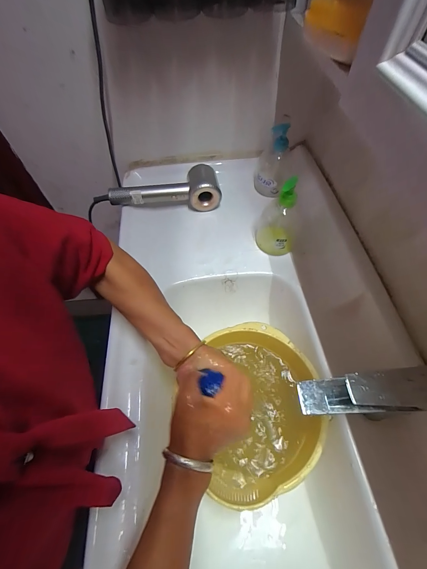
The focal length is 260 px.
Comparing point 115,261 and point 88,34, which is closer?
point 115,261

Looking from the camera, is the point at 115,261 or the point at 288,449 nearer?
the point at 115,261

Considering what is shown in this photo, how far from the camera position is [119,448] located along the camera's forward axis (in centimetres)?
37.2

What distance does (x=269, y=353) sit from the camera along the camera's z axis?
49.9 centimetres

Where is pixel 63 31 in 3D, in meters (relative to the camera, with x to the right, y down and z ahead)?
(-0.276, -0.465, 0.480)

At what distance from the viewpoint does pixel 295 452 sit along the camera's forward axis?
1.370 ft

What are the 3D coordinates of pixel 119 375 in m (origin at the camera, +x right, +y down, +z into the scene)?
(-0.155, 0.152, 0.433)

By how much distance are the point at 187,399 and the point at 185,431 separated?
0.031 m

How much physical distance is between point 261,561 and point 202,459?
10.70 inches

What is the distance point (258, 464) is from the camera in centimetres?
40.7

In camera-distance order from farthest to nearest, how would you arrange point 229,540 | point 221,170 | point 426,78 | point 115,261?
1. point 221,170
2. point 229,540
3. point 115,261
4. point 426,78

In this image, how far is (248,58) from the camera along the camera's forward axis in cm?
47.9

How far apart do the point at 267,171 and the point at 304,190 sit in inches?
4.99

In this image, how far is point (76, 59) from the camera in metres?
0.526

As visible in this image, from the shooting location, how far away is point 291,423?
442 mm

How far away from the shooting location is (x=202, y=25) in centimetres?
40.9

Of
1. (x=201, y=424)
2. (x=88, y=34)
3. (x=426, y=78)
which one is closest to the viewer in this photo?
(x=426, y=78)

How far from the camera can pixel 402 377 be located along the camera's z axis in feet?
0.927

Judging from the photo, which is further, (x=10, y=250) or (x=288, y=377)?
(x=288, y=377)

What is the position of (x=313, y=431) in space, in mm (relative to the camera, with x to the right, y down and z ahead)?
(166, 245, 436)

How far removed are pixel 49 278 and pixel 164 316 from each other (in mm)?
153

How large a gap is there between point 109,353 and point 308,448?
0.358m

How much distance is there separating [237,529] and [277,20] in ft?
2.662
